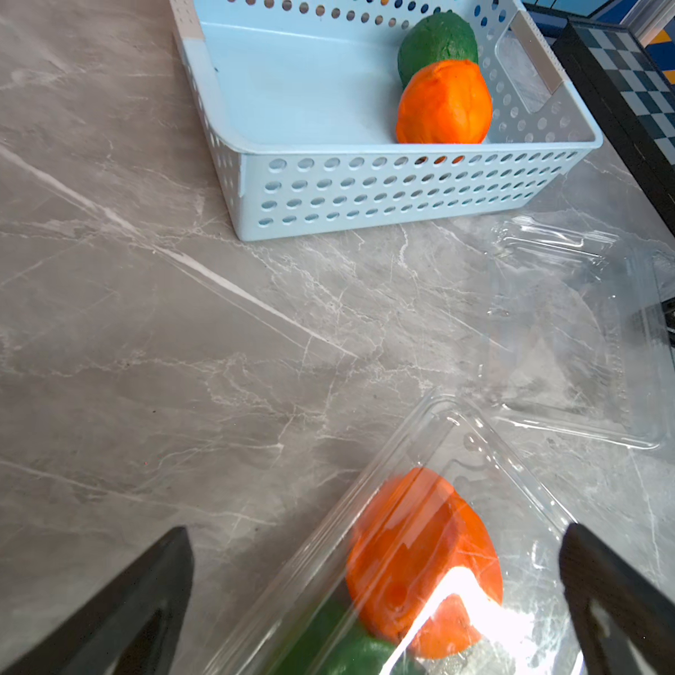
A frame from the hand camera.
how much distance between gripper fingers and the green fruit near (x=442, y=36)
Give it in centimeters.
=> 36.4cm
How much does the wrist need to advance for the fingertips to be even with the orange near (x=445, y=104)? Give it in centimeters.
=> 25.7cm
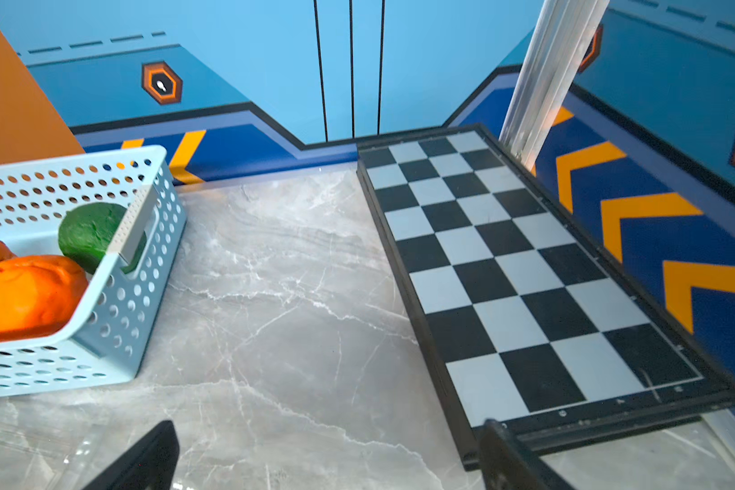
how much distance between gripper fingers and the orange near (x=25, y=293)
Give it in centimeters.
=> 27.6cm
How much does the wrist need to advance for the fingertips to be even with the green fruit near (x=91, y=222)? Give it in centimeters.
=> 20.9cm
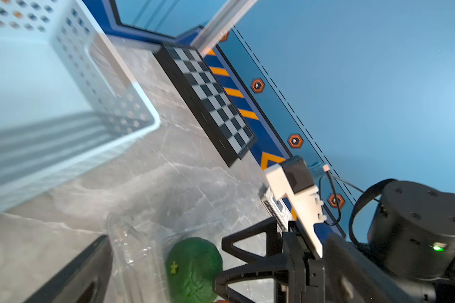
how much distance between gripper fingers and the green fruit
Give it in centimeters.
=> 18.9cm
